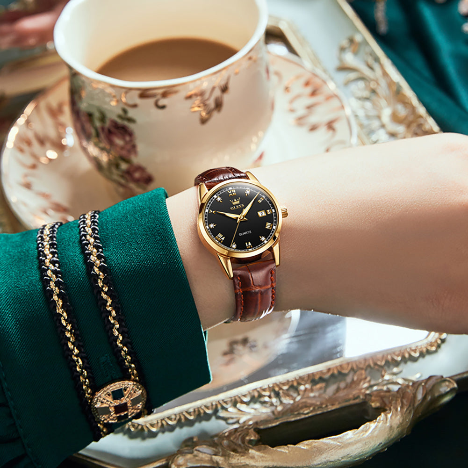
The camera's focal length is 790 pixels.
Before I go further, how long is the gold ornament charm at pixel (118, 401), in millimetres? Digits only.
21
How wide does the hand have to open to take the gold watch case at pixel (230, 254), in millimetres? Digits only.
31
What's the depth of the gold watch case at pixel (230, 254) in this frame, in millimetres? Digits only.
288
